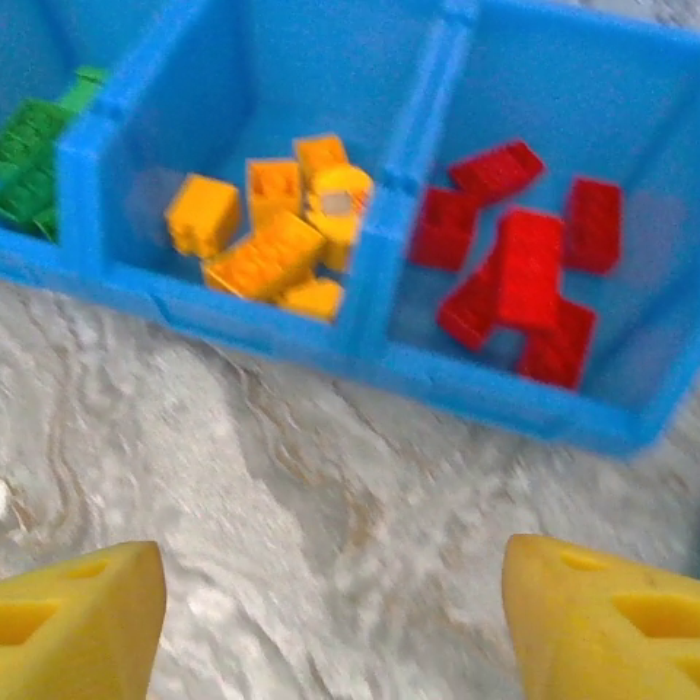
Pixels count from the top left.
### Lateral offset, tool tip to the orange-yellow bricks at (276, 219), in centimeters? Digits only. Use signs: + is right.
-3.1

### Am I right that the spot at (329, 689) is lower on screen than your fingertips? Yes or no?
Yes.

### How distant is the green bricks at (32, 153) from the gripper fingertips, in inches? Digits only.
15.5

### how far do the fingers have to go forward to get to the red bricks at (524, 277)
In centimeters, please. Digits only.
21.9

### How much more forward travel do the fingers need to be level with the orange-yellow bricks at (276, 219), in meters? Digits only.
0.271

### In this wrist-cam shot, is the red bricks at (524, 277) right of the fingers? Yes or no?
Yes.

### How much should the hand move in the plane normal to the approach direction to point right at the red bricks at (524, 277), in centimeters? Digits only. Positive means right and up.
(10.3, -2.1)

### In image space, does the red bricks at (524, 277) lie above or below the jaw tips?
Above.

